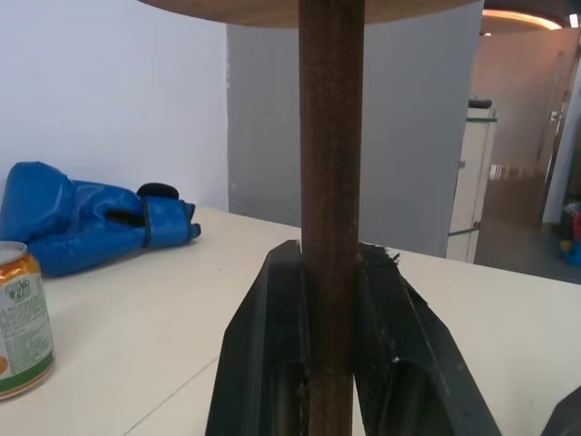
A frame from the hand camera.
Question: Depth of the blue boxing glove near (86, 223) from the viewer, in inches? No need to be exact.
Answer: Approximately 20 in

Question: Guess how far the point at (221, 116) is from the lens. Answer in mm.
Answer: Approximately 889 mm

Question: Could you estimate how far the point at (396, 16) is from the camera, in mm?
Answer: Approximately 98 mm

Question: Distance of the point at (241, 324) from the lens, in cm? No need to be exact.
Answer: Approximately 6 cm

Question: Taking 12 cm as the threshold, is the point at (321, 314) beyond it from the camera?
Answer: No

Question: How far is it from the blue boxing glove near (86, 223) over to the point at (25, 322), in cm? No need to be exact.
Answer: Approximately 25 cm

